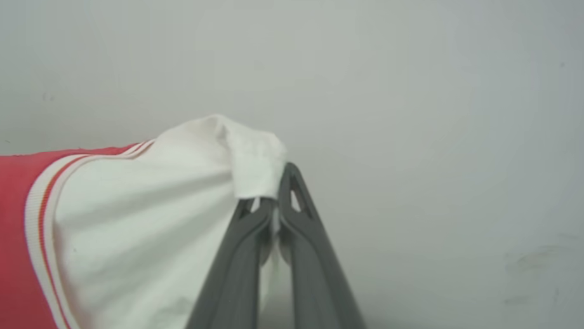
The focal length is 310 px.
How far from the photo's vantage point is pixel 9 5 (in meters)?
0.34

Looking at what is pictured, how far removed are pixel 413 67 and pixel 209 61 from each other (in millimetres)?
237

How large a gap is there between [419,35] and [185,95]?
28.3 cm

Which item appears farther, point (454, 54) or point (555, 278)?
point (555, 278)

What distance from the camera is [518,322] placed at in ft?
1.70

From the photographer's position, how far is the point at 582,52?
1.086ft

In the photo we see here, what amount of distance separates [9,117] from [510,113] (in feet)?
2.21

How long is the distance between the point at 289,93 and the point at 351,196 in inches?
6.60

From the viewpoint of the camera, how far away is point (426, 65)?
350 mm

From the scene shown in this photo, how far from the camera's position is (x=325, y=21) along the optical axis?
0.33m

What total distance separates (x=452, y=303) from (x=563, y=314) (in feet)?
0.58

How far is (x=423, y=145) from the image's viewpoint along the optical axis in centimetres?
39.4

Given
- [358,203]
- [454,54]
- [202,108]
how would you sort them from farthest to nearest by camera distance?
[358,203] → [202,108] → [454,54]

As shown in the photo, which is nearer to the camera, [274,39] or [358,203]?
[274,39]

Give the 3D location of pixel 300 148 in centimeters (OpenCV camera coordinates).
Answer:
(1.1, -2.1, 40.8)

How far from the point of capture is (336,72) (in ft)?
1.18

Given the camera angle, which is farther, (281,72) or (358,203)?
(358,203)

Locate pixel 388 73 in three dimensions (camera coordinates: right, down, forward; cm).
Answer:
(11.0, -10.4, 35.6)

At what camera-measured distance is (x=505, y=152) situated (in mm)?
391

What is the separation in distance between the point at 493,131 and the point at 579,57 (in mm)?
112

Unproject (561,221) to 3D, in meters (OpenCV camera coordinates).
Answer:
(0.364, 0.077, 0.428)

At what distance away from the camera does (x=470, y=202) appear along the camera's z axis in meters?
0.43

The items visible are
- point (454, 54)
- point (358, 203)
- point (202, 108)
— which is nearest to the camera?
point (454, 54)
